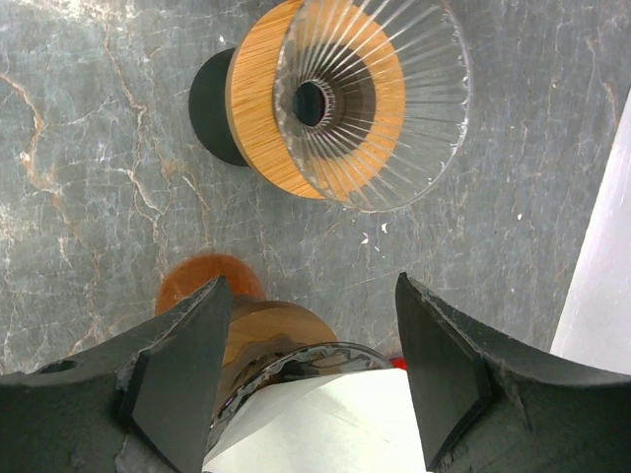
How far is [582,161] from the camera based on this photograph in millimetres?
552

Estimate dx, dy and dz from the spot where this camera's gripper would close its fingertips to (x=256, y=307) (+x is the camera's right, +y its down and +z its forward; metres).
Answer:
(-0.032, 0.023, 0.089)

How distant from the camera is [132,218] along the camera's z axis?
0.33 meters

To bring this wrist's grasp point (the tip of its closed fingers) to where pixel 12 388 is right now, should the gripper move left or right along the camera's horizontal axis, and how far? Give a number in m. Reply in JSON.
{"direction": "left", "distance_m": 0.030}

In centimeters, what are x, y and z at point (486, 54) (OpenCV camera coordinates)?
(17.8, -18.9, 44.1)

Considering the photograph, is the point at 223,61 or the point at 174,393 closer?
the point at 174,393

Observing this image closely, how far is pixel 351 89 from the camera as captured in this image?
0.23 meters

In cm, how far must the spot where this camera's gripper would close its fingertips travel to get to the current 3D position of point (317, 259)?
25.8

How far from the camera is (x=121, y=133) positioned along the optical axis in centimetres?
30.8

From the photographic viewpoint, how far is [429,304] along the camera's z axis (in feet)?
0.37

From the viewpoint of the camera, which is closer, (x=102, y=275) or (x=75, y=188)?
(x=75, y=188)

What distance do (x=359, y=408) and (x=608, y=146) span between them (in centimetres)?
58.3

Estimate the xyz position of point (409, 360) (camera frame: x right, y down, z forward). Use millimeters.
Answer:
(28, 37, 126)

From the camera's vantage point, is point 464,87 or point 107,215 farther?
point 107,215

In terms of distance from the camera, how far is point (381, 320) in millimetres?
461

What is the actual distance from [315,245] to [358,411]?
24.0 centimetres

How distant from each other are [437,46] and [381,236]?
0.26 meters

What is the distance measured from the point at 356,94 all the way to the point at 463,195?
0.28 metres

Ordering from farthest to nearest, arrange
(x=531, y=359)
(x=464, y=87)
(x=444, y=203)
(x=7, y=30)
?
(x=444, y=203) > (x=7, y=30) > (x=464, y=87) > (x=531, y=359)

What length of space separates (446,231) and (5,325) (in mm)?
410

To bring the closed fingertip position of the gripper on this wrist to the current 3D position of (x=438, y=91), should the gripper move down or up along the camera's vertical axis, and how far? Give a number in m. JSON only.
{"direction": "up", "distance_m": 0.088}

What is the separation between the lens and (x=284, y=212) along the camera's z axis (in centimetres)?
38.0

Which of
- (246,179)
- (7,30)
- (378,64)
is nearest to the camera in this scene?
(378,64)

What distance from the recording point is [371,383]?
0.17 m

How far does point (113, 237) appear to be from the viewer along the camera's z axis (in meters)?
0.32

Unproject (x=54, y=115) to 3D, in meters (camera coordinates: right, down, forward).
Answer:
(-0.177, -0.082, 0.288)

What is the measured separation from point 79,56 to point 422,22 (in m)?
0.23
